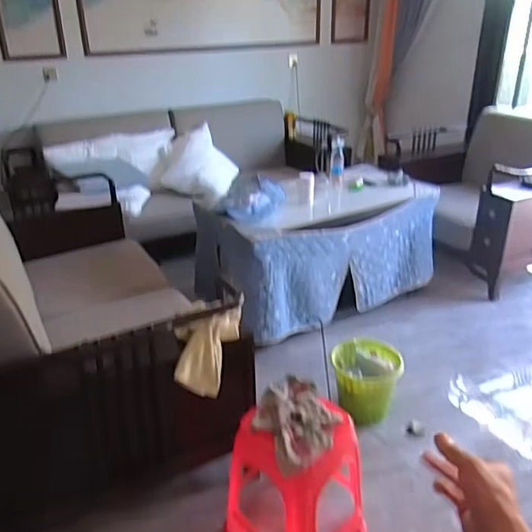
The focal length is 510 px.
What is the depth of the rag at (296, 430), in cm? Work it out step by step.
Opposite edges: (265, 389), (322, 455)
Actual size ≈ 24.6 cm
Apparent size = √((322 − 265)² + (455 − 389)²) = 87 px
Depth = focal length × actual size / apparent size = 510 × 24.6 / 87 = 144.2 cm
